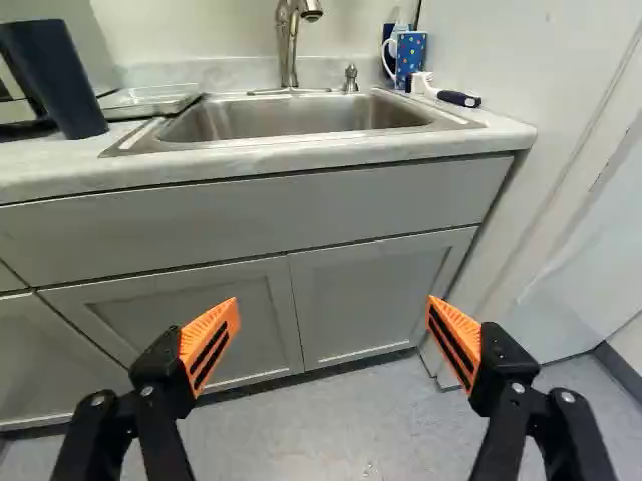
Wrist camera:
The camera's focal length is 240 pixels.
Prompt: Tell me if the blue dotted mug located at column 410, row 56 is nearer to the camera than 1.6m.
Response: yes

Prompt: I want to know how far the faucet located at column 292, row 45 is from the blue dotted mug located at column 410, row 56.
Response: about 0.330m

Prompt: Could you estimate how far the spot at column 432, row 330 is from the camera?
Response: about 0.169m

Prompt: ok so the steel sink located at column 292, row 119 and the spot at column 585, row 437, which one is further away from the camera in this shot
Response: the steel sink located at column 292, row 119

